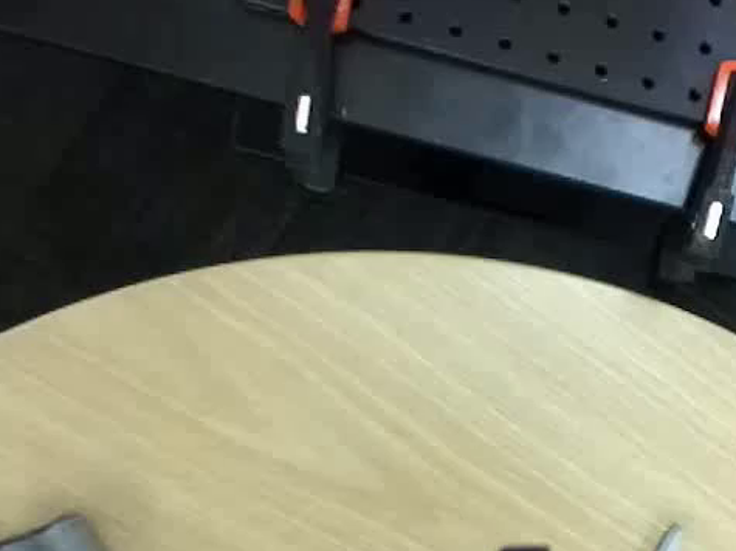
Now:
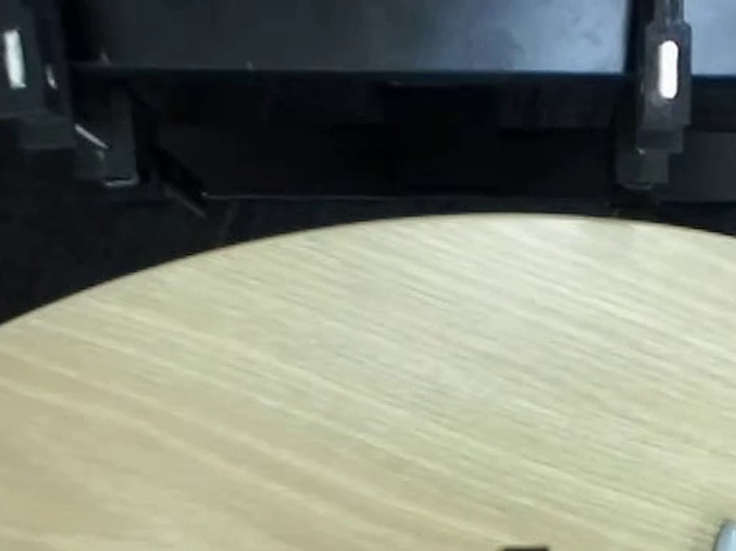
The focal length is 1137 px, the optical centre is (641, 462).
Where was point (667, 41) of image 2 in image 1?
[717, 201]
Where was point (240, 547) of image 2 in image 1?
[337, 458]
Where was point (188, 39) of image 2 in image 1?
[399, 112]
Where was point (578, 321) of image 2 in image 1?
[606, 361]
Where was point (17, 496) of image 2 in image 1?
[195, 385]
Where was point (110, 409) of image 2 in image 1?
[275, 342]
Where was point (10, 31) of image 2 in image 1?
[307, 94]
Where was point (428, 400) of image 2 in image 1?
[491, 389]
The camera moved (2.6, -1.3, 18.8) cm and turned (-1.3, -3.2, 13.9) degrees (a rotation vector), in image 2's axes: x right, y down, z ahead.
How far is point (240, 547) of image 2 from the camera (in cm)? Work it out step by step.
In image 1: (337, 458)
Lens distortion: small
Corrected for the turn = (337, 458) rotated by (1.3, 3.2, -13.9) degrees = (408, 497)
Shift in x = 408 - 240 = 168 px
Pixels from centre = 408 - 641 = -233 px
Depth = (focal length * move right - pixels from centre * move ahead) / shift = (1137 * 2.6 - (-233) * 18.8) / 168 = (2956.2 - (-4380.4)) / 168 = 7336.6 / 168 = 43.7 cm
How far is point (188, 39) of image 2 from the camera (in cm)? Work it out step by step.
In image 1: (399, 112)
Lens distortion: small
Corrected for the turn = (399, 112) rotated by (1.3, 3.2, -13.9) degrees = (383, 149)
Shift in x = 383 - 188 = 195 px
Pixels from centre = 383 - 641 = -258 px
Depth = (focal length * move right - pixels from centre * move ahead) / shift = (1137 * 2.6 - (-258) * 18.8) / 195 = (2956.2 - (-4850.4)) / 195 = 7806.6 / 195 = 40.0 cm
